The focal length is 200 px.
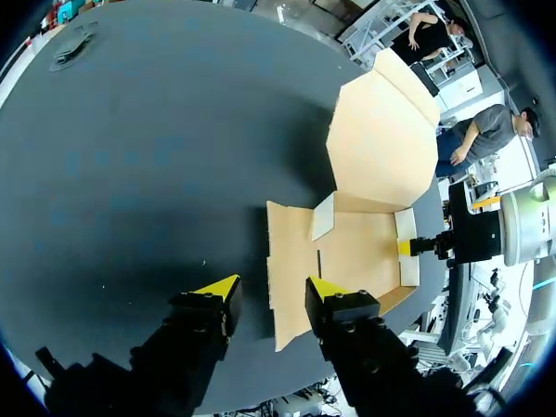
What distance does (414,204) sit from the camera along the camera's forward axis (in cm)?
37.2

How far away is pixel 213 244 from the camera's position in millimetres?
162

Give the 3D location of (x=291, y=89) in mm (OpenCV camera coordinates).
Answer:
(21, -176, 253)

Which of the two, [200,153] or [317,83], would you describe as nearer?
[200,153]

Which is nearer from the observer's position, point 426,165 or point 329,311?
point 329,311

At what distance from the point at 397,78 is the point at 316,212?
17.8cm

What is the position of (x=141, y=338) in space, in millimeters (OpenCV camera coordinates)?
(-117, 113, 110)

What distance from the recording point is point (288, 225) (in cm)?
19.8

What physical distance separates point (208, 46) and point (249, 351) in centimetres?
38.8

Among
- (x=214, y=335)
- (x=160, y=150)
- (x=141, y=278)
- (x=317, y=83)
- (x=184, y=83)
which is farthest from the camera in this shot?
(x=317, y=83)

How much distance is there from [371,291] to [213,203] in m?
0.242

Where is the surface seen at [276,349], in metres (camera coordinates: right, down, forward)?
(-0.001, 0.136, 0.154)

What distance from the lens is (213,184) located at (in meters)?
0.174

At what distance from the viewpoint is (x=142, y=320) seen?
0.381 ft

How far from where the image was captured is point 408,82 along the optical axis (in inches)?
5.91

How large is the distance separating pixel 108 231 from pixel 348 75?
0.516 m

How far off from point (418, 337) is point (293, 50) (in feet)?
5.689

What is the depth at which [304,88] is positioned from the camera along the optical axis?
0.881ft

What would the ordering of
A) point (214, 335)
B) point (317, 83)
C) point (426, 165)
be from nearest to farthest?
point (214, 335), point (426, 165), point (317, 83)

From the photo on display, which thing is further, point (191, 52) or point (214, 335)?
point (191, 52)

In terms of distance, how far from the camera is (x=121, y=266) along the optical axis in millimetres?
119

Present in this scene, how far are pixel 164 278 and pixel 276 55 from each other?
355 millimetres

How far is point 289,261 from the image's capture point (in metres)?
0.188
